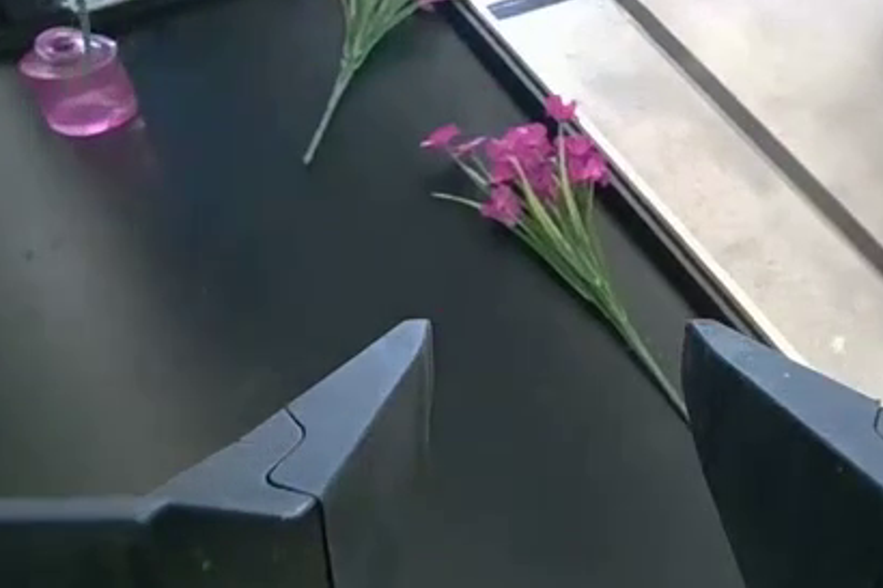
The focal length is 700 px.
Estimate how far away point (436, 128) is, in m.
0.654
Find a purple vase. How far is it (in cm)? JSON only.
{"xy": [82, 80], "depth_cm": 55.2}
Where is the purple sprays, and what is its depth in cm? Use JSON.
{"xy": [524, 169], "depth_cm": 58.9}
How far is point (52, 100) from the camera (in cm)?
55.3
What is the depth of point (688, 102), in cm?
191.5
